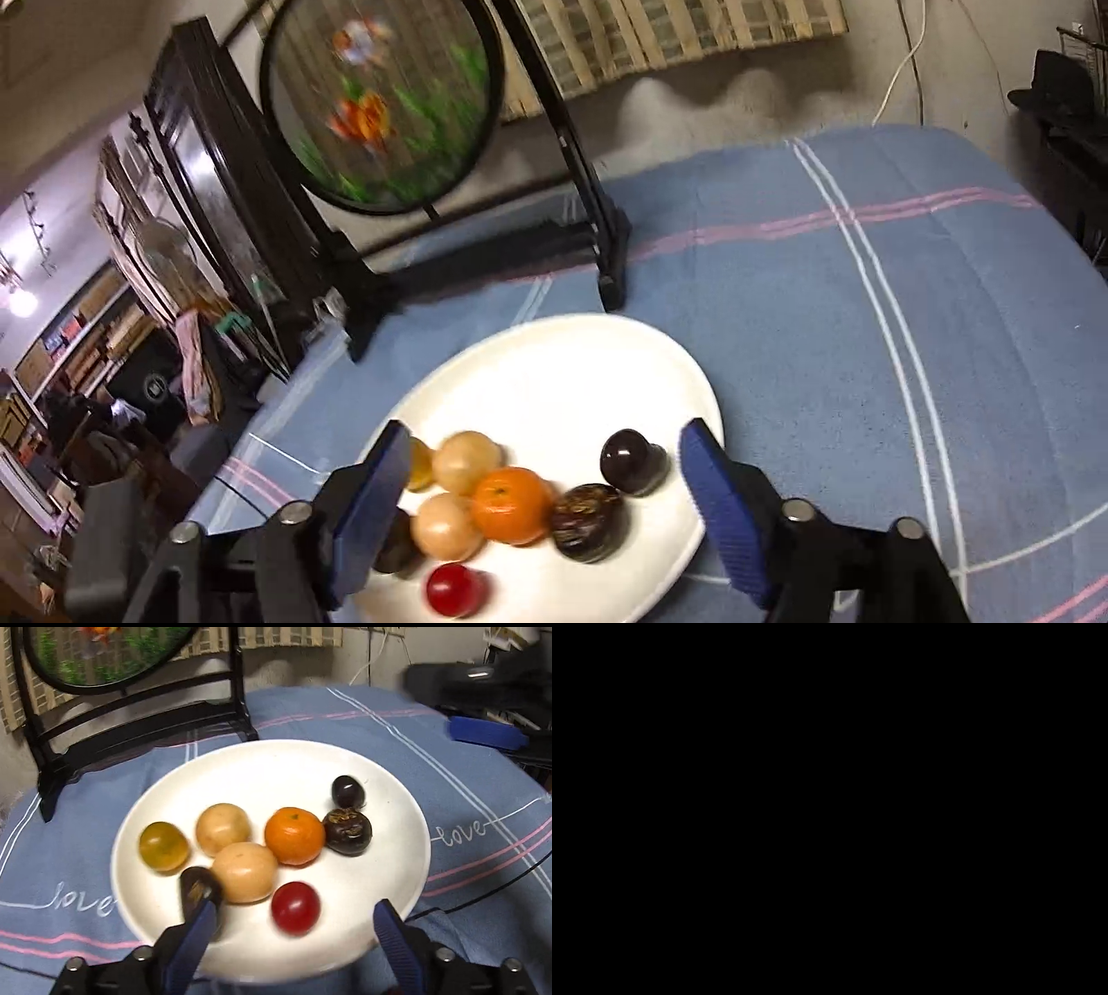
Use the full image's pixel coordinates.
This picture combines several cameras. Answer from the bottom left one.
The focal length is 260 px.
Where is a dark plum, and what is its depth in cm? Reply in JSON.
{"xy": [348, 790], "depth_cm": 22.1}
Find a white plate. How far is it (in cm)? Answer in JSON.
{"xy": [395, 802], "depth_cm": 22.1}
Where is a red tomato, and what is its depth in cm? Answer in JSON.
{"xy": [296, 914], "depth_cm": 14.2}
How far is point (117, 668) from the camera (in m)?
0.243
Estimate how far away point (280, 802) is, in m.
0.251
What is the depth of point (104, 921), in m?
0.156
